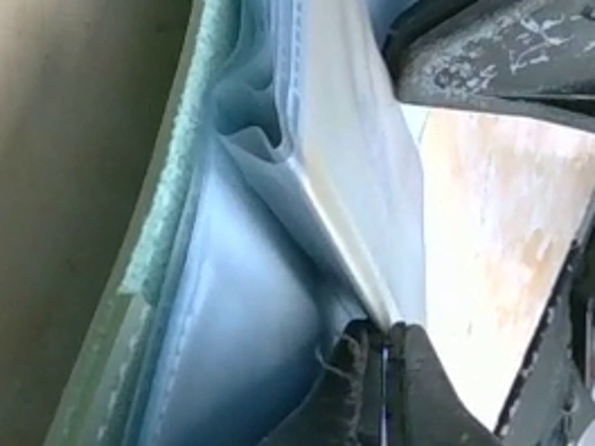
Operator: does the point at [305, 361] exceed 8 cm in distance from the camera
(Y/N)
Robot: Y.
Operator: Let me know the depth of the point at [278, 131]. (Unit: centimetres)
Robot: About 12.0 cm.
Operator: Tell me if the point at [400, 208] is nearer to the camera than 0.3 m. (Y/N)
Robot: Y.
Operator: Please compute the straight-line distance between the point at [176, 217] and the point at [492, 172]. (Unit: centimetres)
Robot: ~18.1 cm
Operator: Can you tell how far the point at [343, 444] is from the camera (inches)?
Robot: The depth is 4.0 in.
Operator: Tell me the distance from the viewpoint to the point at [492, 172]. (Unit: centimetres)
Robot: Close to 28.0 cm.
